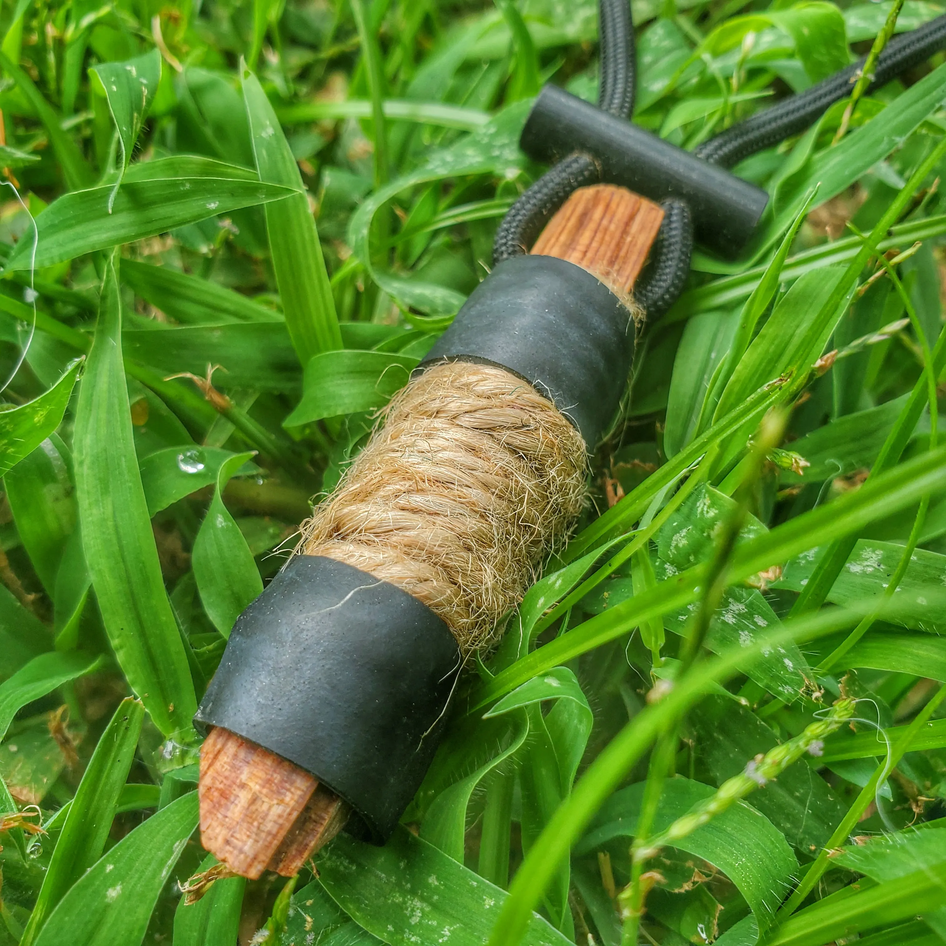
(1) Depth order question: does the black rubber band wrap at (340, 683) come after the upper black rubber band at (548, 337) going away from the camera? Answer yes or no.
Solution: no
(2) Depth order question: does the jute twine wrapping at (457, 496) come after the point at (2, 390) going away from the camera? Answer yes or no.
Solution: no
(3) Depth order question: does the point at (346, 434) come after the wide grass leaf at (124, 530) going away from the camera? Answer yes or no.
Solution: yes
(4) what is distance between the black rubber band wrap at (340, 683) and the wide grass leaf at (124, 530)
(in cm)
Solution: 3.7 centimetres
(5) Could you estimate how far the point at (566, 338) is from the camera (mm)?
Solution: 129 millimetres
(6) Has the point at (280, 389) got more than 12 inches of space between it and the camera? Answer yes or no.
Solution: no
